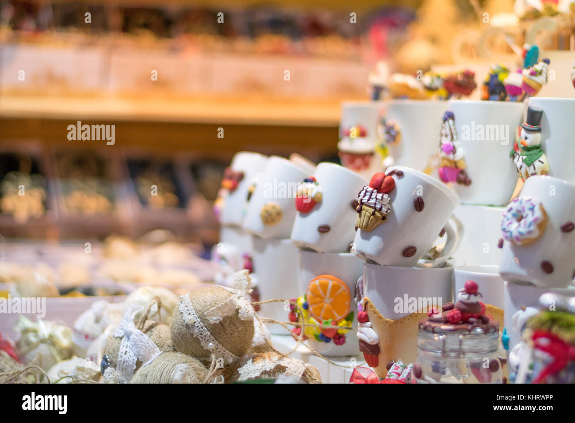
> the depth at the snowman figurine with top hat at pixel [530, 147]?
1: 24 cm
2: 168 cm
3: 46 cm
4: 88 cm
4
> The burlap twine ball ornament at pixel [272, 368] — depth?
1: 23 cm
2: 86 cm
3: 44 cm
2
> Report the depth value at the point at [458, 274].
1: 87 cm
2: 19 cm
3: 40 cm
1
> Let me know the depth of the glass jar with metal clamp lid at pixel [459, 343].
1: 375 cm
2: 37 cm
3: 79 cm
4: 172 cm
3
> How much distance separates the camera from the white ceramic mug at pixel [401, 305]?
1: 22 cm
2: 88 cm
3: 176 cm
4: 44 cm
2
